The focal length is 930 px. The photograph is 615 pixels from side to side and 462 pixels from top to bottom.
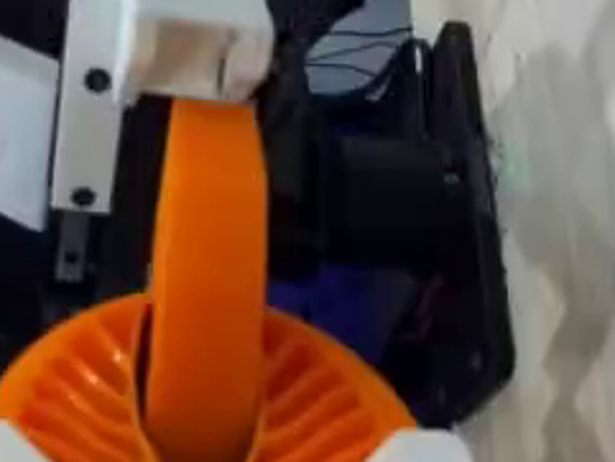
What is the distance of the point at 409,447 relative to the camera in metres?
0.170

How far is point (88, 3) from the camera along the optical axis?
0.289 meters

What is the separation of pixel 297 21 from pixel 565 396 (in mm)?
585

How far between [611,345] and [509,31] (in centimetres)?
17.3

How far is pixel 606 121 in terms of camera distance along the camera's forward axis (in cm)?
35.5

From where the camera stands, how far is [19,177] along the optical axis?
0.323 meters

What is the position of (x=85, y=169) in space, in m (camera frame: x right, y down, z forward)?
(-0.073, -0.020, 0.302)

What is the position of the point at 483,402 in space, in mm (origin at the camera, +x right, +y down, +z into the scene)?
(76, 75, 418)

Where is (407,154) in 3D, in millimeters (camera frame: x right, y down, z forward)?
(44, -34, 440)

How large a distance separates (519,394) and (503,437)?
0.076 feet

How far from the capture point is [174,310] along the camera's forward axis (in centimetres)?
17.2

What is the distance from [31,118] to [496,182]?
8.64 inches

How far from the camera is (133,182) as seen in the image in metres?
0.299

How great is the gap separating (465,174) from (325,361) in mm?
270

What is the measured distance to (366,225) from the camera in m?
0.422

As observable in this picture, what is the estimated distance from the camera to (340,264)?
17.25 inches

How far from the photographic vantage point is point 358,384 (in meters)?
0.181
